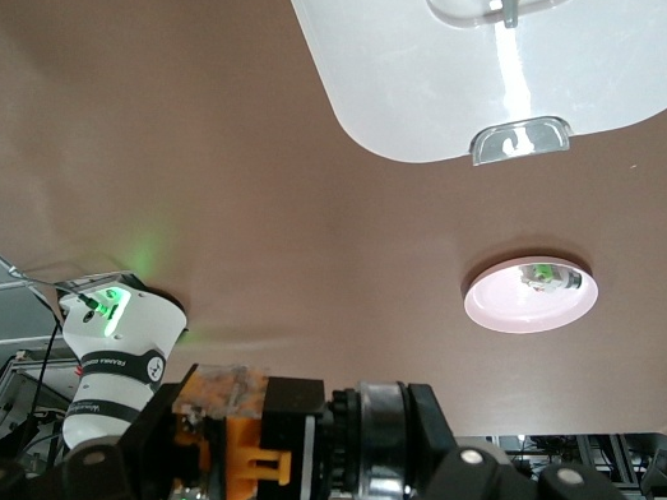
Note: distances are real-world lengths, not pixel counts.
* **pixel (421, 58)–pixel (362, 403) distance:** 230 mm
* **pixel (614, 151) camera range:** 525 mm
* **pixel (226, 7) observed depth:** 430 mm
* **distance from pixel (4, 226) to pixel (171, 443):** 719 mm
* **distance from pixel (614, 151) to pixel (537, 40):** 301 mm
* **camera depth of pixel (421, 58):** 298 mm
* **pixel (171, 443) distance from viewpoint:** 135 mm
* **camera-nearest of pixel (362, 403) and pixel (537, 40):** pixel (362, 403)
